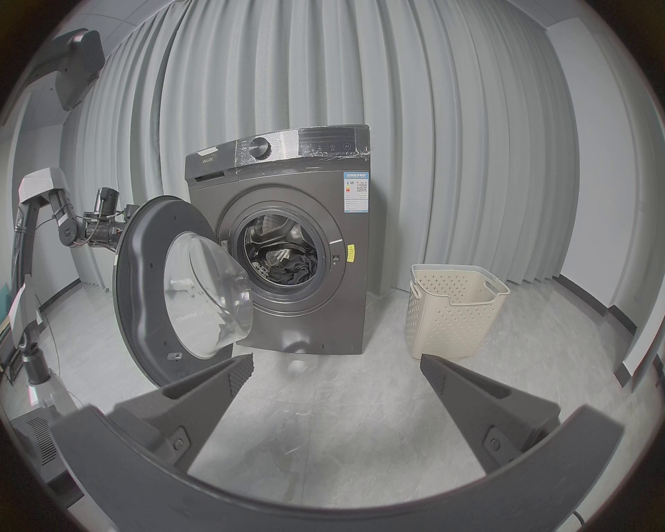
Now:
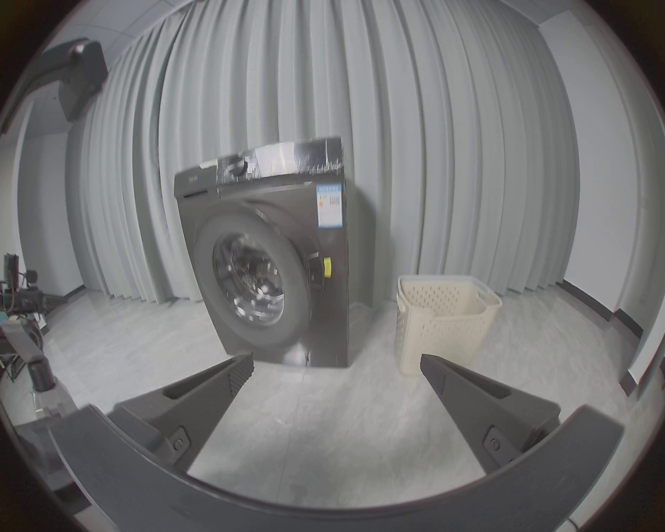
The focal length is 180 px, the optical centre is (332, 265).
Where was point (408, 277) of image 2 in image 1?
[420, 265]
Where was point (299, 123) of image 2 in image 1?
[311, 110]
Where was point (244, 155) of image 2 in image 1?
[266, 137]
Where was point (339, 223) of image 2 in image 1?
[365, 210]
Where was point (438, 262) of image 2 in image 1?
[444, 253]
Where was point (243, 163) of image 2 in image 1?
[266, 145]
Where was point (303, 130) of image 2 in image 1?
[315, 119]
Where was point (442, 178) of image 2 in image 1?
[450, 170]
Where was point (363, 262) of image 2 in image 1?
[372, 250]
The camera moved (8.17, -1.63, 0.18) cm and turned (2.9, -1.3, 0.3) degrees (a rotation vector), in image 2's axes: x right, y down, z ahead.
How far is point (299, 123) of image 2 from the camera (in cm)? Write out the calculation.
Same point in image 1: (311, 110)
Lens distortion: too large to triangulate
Estimated depth ≈ 79.0 cm
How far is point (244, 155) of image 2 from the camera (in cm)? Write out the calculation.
Same point in image 1: (266, 137)
Lens distortion: too large to triangulate
Estimated depth ≈ 44.2 cm
